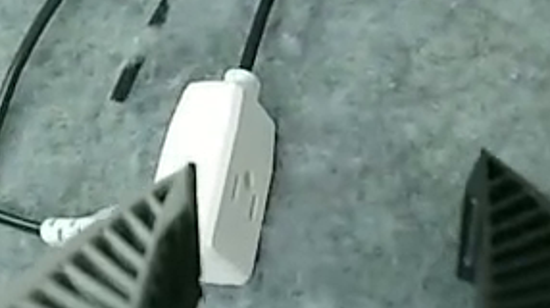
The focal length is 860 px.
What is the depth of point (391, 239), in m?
0.23
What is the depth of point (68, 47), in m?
0.30
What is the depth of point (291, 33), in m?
0.27
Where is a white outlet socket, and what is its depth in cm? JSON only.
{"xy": [220, 174], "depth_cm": 22.0}
